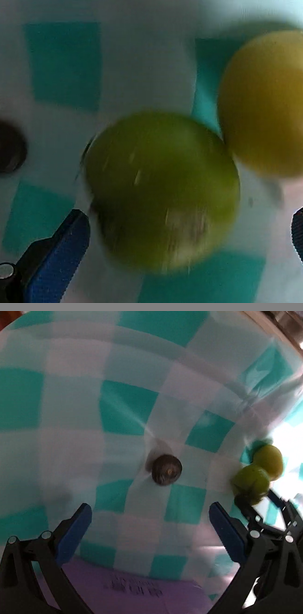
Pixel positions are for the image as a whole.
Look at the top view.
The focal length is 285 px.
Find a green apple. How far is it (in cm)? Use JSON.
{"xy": [162, 191], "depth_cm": 9.5}
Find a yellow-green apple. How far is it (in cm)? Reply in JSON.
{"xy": [286, 103], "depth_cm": 9.6}
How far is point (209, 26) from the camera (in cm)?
13.3
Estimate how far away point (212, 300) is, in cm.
12.1
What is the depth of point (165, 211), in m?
0.094
